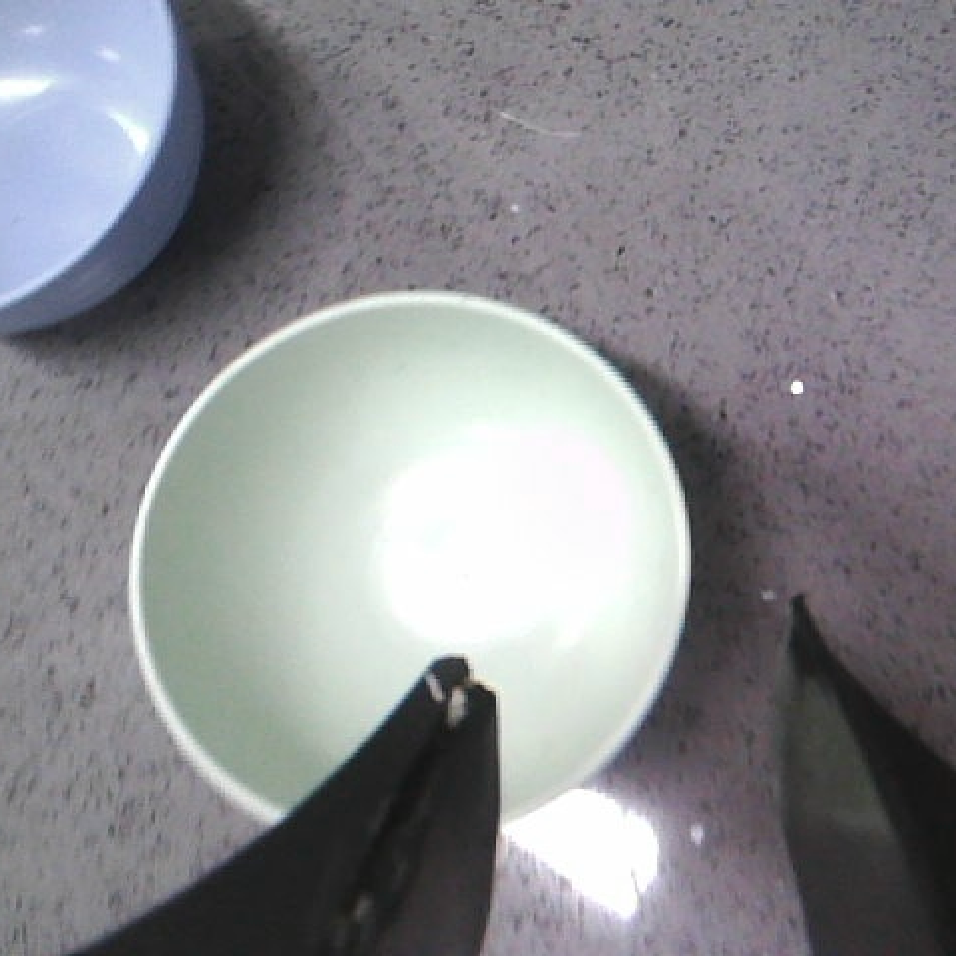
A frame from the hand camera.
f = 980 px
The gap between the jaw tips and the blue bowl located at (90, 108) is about 30 centimetres.
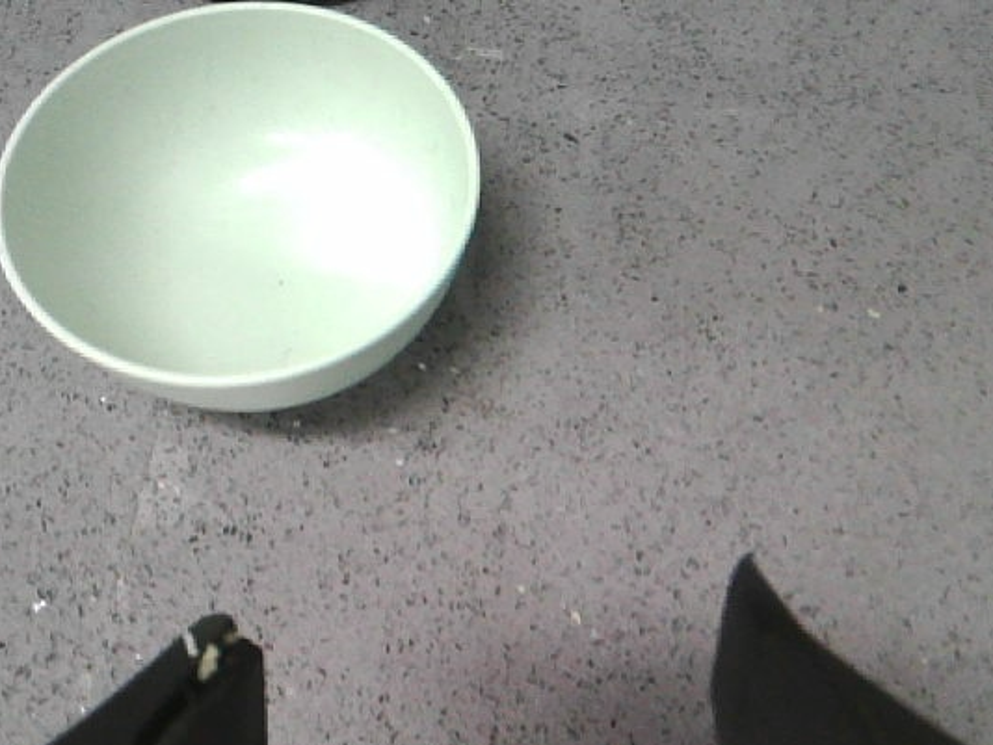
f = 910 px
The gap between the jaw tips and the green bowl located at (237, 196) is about 24 centimetres.
